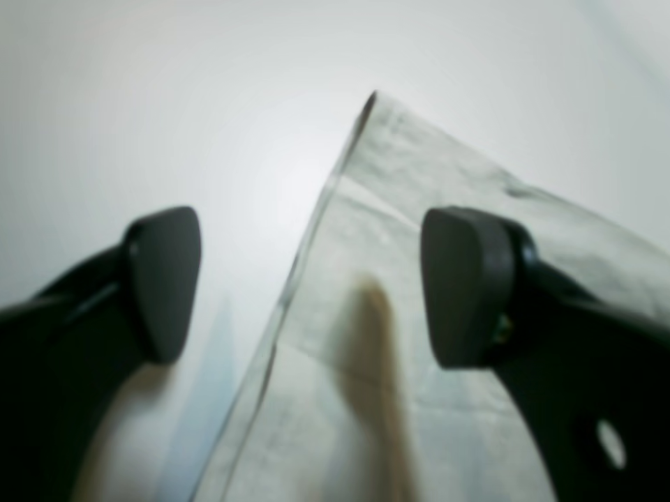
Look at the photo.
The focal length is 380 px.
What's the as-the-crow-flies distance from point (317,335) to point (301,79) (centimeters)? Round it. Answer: 11 centimeters
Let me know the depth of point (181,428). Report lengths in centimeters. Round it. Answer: 13 centimeters
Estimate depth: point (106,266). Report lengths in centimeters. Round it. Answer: 7 centimeters
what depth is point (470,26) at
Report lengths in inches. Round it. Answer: 8 inches
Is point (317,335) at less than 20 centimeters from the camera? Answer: yes
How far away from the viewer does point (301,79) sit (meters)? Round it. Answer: 0.17 meters
